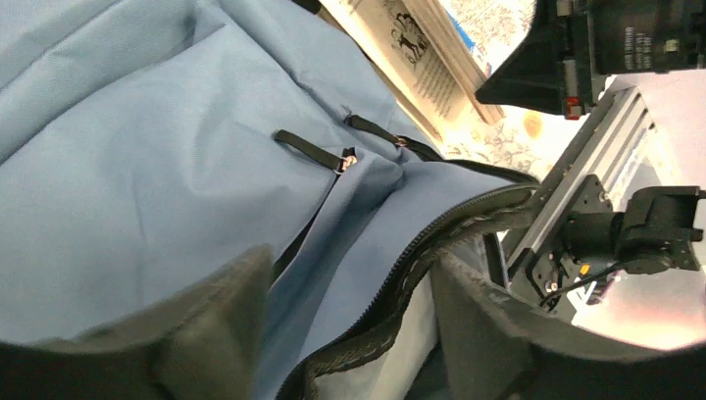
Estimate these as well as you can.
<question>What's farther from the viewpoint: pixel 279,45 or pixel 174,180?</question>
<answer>Probably pixel 279,45.</answer>
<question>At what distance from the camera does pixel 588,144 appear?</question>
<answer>Around 613 mm.</answer>
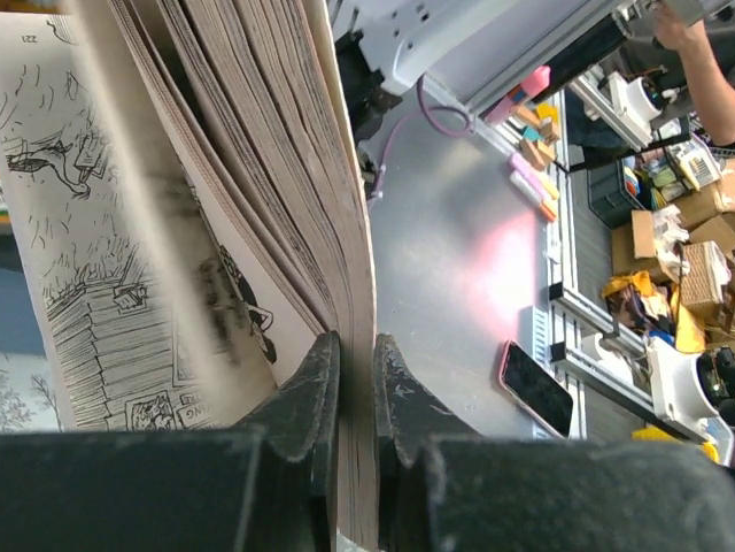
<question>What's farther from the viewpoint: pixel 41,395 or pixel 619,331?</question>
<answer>Probably pixel 619,331.</answer>
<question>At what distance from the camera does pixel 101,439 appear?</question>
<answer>Around 34 mm.</answer>
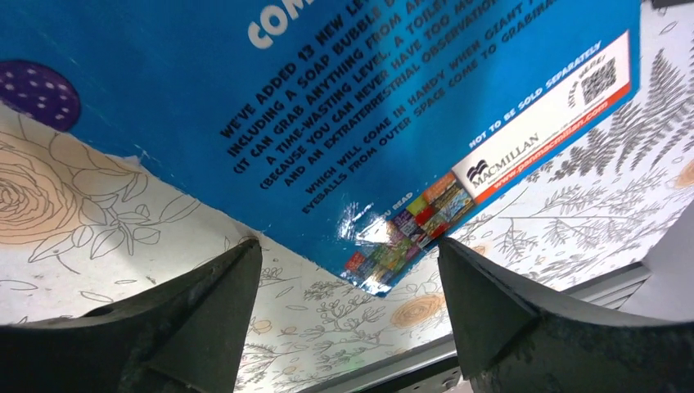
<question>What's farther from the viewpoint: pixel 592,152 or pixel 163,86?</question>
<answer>Probably pixel 592,152.</answer>
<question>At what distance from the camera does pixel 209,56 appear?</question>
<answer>Around 75 mm.</answer>
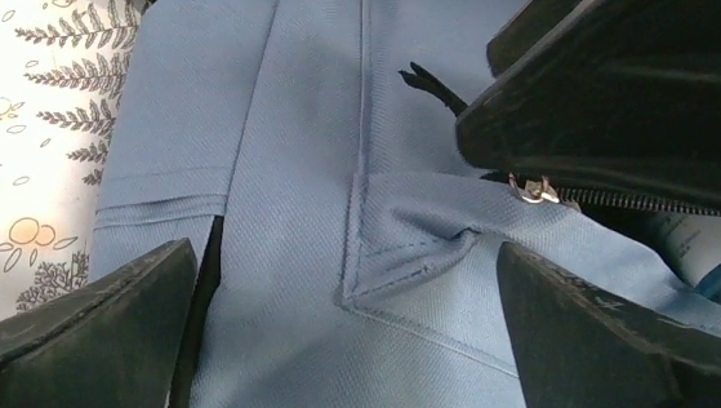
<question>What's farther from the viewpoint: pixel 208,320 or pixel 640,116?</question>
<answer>Probably pixel 208,320.</answer>
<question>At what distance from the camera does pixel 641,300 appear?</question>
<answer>Around 213 mm.</answer>
